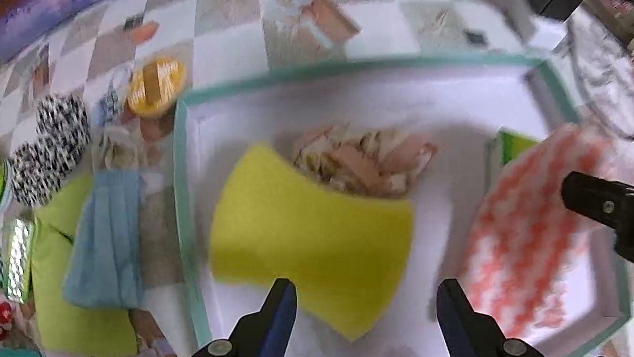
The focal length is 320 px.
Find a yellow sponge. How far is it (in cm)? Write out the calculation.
Pixel: (343, 247)
Edge pixels: (216, 207), (400, 278)
Size in the image = sqrt((400 - 216)^2 + (278 - 207)^2) = 197 px
True size ≈ 9.9 cm
Distance from the camera = focal length * true size / size in the image = 320 * 9.9 / 197 = 16.1 cm
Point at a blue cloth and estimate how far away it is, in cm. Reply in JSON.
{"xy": [102, 275], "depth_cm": 14.6}
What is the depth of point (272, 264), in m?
0.15
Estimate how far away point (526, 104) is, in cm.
24.6
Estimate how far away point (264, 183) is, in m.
0.15
